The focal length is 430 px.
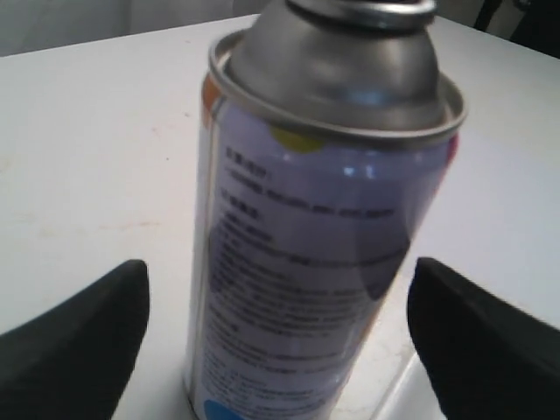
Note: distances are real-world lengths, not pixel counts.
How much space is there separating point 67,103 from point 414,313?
0.976 ft

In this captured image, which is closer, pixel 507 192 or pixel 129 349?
pixel 129 349

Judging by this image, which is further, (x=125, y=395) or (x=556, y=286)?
(x=556, y=286)

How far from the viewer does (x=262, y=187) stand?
8.4 cm

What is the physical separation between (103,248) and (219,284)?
5.34 inches

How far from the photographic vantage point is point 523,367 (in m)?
0.071

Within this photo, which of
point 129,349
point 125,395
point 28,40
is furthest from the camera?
point 28,40

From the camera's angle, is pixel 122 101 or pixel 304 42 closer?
pixel 304 42

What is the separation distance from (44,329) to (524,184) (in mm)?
342

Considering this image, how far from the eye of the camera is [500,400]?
0.077 m

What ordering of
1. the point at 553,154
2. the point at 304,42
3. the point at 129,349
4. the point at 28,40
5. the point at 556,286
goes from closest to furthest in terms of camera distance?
the point at 304,42 < the point at 129,349 < the point at 556,286 < the point at 553,154 < the point at 28,40

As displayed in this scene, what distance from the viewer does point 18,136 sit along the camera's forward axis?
28.2 cm

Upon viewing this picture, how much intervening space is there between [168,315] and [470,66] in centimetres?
48.2

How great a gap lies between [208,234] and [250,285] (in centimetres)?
1.6

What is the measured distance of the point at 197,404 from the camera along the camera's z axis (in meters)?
0.148

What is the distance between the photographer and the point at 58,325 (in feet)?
0.259

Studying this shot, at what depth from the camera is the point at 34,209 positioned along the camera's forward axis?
23.5cm

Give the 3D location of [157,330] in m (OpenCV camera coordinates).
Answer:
(-0.053, 0.062, 0.191)

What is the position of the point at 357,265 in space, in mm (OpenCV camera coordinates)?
(17, 16, 94)

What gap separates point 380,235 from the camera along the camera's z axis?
0.297 ft

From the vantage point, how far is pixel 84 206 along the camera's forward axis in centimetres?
24.2

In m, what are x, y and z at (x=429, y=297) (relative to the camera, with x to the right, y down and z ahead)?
(0.036, 0.026, 0.103)

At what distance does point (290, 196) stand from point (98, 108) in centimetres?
27.8
